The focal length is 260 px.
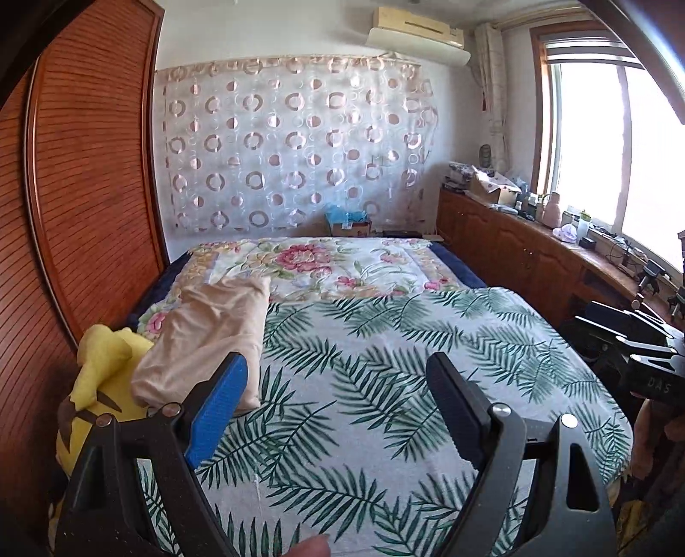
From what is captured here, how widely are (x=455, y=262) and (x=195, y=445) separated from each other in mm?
1389

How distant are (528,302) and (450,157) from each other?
1.377 m

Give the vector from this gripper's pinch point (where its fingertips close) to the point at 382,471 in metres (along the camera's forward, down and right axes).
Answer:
(0.073, 0.138, 0.044)

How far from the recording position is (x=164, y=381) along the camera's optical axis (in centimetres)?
24.0

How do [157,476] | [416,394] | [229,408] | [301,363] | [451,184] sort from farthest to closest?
[451,184] > [301,363] > [416,394] > [229,408] > [157,476]

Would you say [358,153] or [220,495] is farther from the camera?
[358,153]

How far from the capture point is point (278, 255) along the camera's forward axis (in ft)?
4.072

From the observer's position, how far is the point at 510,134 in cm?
148.5

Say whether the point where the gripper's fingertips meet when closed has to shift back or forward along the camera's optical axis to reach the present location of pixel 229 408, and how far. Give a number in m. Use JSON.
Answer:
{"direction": "back", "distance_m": 0.036}

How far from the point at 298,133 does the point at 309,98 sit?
29.0 cm

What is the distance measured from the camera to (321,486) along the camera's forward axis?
18.8cm

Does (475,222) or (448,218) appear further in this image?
(448,218)

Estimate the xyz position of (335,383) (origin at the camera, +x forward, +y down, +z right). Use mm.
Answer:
(304, 115, 1)

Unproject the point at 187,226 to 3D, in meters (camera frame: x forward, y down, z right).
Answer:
(1.866, -0.490, -1.193)

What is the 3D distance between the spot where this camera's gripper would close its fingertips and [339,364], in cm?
21.0

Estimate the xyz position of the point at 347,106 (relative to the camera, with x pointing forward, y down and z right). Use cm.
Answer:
(162.1, -132.8, 9.2)

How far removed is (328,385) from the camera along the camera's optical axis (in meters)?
0.300

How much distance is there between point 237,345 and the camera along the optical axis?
297mm

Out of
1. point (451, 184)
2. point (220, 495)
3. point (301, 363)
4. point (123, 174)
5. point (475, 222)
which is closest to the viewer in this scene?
point (220, 495)

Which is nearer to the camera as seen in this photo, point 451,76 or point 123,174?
point 123,174

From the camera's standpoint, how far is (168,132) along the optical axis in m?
1.457

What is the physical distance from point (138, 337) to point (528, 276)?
5.628 ft

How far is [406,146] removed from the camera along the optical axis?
1.809 m

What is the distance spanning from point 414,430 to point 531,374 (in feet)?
0.689

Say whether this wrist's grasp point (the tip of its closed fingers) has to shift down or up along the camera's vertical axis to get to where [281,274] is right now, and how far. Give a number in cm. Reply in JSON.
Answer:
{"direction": "up", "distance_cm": 9.1}

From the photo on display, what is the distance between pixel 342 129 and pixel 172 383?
195.6 cm

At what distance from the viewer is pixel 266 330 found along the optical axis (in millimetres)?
383
